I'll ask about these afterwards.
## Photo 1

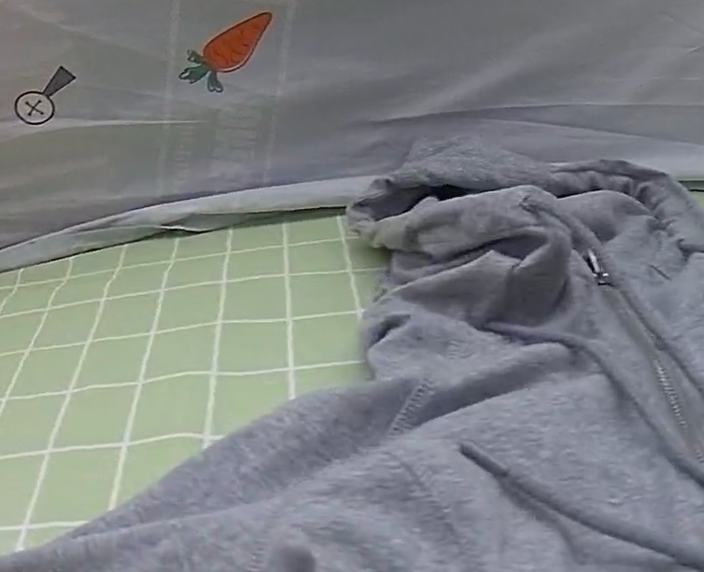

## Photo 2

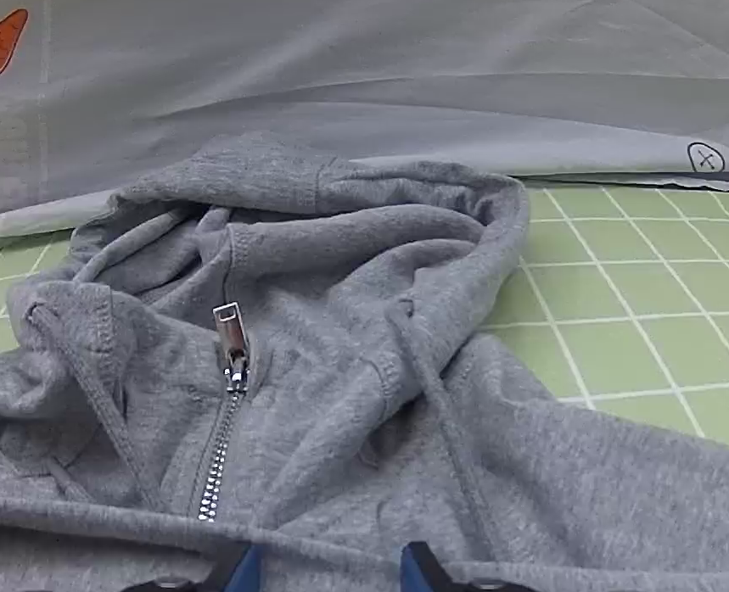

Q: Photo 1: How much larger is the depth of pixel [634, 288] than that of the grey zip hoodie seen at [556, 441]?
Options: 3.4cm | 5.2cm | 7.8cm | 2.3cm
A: 7.8cm
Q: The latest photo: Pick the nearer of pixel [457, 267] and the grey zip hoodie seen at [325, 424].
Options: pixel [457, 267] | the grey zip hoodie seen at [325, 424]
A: the grey zip hoodie seen at [325, 424]
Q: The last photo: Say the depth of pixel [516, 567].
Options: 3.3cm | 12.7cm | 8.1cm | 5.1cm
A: 12.7cm
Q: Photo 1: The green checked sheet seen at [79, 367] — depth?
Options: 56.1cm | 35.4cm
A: 35.4cm
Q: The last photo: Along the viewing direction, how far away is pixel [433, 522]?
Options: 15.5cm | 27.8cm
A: 15.5cm
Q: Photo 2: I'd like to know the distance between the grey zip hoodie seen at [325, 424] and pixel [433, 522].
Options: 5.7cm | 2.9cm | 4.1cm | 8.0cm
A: 4.1cm
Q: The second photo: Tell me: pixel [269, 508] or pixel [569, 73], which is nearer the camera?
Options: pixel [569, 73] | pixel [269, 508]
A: pixel [269, 508]
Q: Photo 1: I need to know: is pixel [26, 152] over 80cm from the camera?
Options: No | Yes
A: No
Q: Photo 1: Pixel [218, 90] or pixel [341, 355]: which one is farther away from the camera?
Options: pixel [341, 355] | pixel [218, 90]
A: pixel [218, 90]
